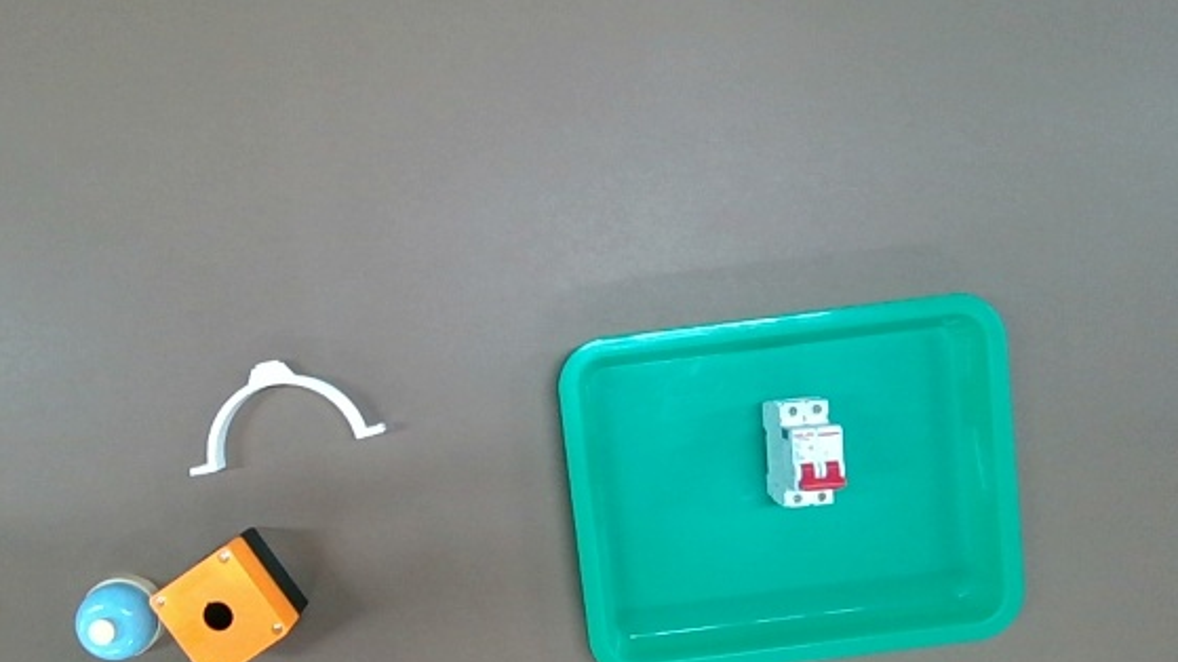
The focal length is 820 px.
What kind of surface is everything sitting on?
Everything sits on a plain, smooth grey-brown surface.

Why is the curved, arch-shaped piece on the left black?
It isn't black; it's white.

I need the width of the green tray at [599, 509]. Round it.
33 cm

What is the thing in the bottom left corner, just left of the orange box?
A round blue object with a white tip

